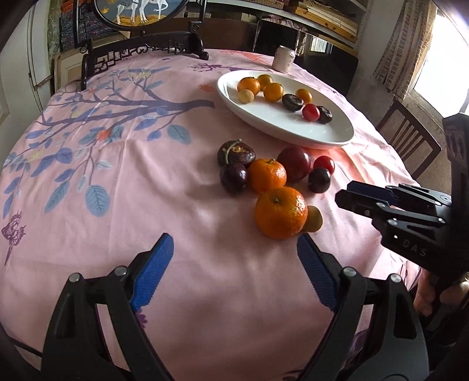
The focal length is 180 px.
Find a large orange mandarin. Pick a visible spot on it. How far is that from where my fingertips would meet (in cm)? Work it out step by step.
Where the fingertips would meet: pixel (234, 232), depth ≈ 13.1 cm
Large orange mandarin: pixel (280, 214), depth ≈ 13.3 cm
Forward = object depth - fingertip depth = 13.3 - 13.1 = 0.2 cm
Right of the fingertips ≈ 3.6 cm
Down from the fingertips ≈ -1.3 cm
Straight-line distance = √(forward² + right² + down²) = √(0.2² + 3.6² + (-1.3)²) = 3.8 cm
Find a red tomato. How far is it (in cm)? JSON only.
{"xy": [324, 161], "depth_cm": 19.9}
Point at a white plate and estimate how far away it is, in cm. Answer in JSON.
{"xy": [290, 132], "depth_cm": 19.5}
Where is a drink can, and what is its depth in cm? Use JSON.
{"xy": [284, 57], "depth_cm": 45.0}
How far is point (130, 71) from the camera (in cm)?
33.4
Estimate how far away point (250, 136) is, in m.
0.23
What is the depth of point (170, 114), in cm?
23.6
